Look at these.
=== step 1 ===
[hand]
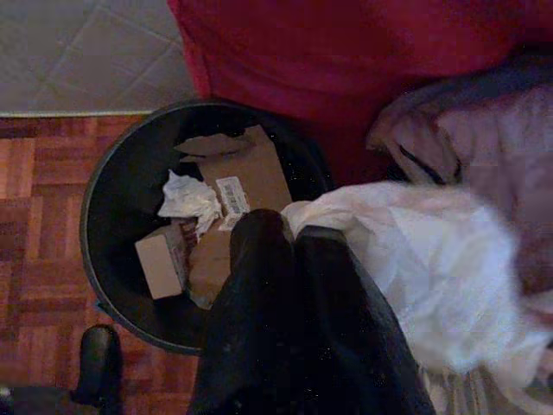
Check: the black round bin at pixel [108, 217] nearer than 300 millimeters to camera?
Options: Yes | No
No
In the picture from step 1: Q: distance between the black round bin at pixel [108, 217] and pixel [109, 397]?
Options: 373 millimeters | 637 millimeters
373 millimeters
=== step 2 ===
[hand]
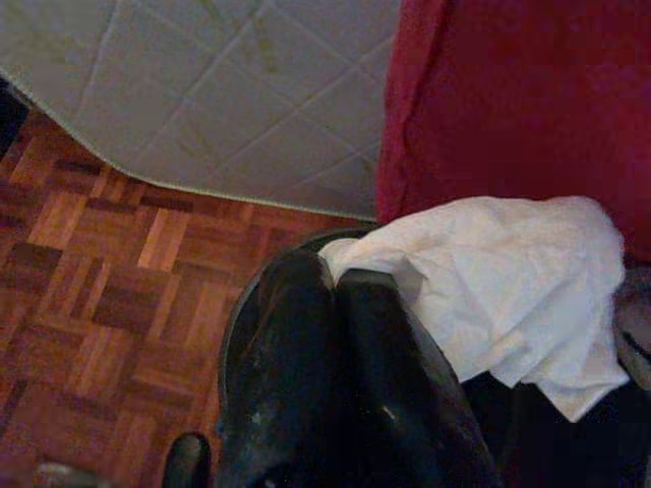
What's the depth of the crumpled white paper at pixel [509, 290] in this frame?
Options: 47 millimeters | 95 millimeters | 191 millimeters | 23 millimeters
95 millimeters
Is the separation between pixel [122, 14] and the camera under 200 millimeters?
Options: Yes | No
No
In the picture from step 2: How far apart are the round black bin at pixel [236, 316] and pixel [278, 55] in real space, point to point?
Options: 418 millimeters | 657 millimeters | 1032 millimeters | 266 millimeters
266 millimeters
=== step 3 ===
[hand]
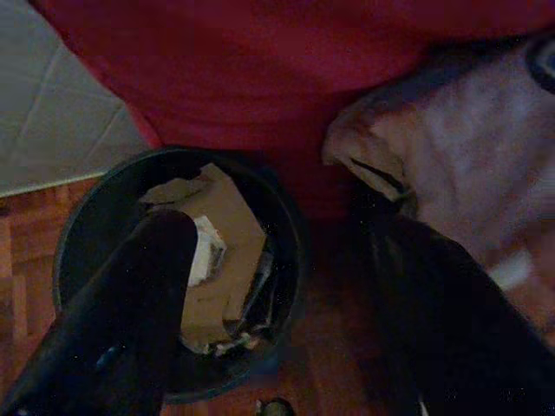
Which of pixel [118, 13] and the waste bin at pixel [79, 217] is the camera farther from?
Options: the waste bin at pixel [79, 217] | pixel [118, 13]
the waste bin at pixel [79, 217]
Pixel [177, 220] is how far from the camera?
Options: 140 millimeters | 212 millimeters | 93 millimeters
93 millimeters
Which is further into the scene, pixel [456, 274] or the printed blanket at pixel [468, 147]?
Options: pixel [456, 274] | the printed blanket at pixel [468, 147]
the printed blanket at pixel [468, 147]
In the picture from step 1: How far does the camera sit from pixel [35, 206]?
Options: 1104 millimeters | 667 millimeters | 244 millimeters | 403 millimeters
667 millimeters
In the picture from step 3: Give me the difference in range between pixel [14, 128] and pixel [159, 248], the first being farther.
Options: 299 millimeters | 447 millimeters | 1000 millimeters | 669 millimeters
447 millimeters
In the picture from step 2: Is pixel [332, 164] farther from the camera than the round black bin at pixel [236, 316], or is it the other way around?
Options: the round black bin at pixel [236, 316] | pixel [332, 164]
pixel [332, 164]
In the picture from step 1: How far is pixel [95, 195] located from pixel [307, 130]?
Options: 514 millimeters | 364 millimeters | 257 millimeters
257 millimeters
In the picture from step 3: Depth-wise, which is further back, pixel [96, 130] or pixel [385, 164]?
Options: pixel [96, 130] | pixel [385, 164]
pixel [96, 130]
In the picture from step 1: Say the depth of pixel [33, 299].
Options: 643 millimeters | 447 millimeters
643 millimeters
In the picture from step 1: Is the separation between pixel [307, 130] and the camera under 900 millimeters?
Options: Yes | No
Yes
